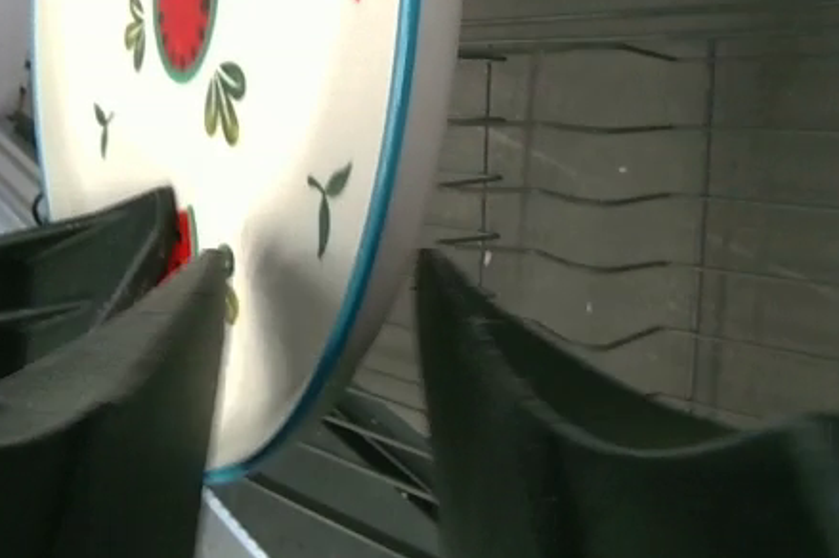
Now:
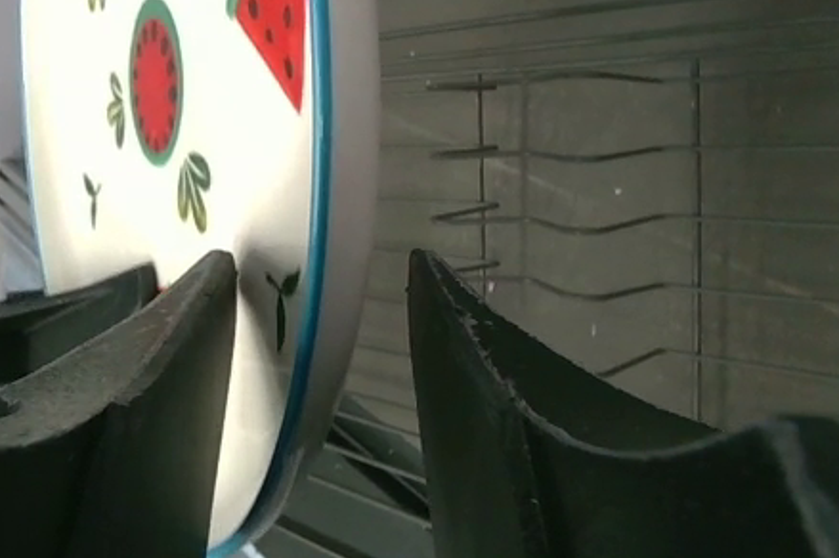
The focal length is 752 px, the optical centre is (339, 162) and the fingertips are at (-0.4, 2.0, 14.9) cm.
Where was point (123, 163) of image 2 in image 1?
[141, 86]
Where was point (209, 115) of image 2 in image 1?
[246, 20]
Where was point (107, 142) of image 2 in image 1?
[124, 66]
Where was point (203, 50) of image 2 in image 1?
out of view
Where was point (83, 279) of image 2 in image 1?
[93, 206]
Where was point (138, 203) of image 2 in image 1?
[157, 125]
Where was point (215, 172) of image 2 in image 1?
[249, 80]
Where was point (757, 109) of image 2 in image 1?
[771, 92]
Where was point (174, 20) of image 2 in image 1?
out of view
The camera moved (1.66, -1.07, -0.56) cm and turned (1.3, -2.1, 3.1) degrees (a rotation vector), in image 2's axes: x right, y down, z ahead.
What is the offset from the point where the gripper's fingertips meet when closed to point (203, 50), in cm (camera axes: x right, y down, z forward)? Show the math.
In image 1: out of view, so can't triangulate
Depth by eye ~ 15.9 cm
Right of the camera = (x - centre x) * depth / focal length = (203 - 339) * 15.9 / 752 = -2.9 cm
Down from the camera = (y - centre y) * depth / focal length = (50 - 162) * 15.9 / 752 = -2.4 cm
Offset = (right, down, depth) - fingertips = (-2.9, -2.4, 15.9) - (-0.4, 2.0, 14.9) = (-2.5, -4.4, 1.0) cm
Would the fingertips close on that exact spot? no
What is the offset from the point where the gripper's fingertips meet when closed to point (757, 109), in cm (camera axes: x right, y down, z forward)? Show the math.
In image 1: (771, 92)
Lens distortion: small
Corrected for the turn = (771, 92) rotated by (-1.3, 2.1, -3.1) degrees = (803, 83)
Shift in x = 803 - 757 = 46 px
Pixels from centre = 803 - 339 = 464 px
Depth = (focal length * move right - pixels from centre * move ahead) / shift = (752 * 1.66 - 464 * (-0.56)) / 46 = (1248.32 - (-259.84)) / 46 = 1508.16 / 46 = 32.8 cm
Right of the camera ~ 18.4 cm
Down from the camera ~ -2.3 cm
Offset = (right, down, depth) - fingertips = (18.4, -2.3, 32.8) - (-0.4, 2.0, 14.9) = (18.8, -4.3, 17.9) cm
Would the fingertips close on that exact spot? no
